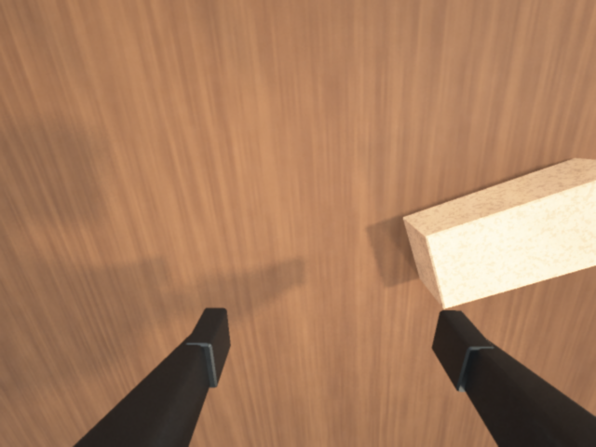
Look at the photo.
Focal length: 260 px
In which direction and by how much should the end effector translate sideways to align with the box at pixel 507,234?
8.0 cm right.
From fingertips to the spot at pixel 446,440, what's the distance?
20.3 cm.
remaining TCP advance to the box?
3.7 cm.
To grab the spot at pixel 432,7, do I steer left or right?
Right.
